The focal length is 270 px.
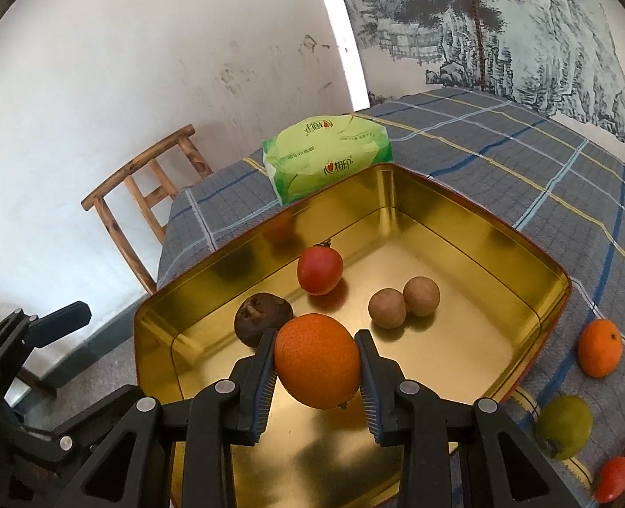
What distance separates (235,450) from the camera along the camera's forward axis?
0.128 metres

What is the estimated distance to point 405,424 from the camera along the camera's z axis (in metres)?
0.063

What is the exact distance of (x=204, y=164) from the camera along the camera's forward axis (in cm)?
70.3

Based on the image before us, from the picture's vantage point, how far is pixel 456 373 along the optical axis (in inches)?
5.14

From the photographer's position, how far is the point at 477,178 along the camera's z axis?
24.6 cm

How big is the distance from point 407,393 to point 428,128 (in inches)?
15.79

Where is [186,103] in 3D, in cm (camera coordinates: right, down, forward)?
(-41.5, -50.5, 71.6)

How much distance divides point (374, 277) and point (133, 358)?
1.280 metres

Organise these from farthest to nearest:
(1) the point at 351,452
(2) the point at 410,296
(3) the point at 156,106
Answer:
(3) the point at 156,106, (2) the point at 410,296, (1) the point at 351,452

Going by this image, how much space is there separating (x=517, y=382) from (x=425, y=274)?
0.372 feet

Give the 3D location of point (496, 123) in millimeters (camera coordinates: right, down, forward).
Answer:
(317, -232, 342)

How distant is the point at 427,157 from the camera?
0.293 meters

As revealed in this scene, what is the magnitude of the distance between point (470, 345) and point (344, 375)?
101 mm

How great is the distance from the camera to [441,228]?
195 mm

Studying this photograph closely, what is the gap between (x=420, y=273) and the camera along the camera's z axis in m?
0.186

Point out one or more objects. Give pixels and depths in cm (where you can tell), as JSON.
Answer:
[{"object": "green tissue pack", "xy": [328, 157], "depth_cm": 25.4}, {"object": "red fruit", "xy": [614, 479]}, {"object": "green fruit", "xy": [565, 426]}, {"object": "dark brown fruit", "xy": [257, 318], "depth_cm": 16.0}, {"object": "gold tin", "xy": [467, 233], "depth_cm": 17.0}]

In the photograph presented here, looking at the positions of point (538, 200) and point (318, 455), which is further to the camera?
point (538, 200)

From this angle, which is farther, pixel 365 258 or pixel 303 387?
pixel 365 258
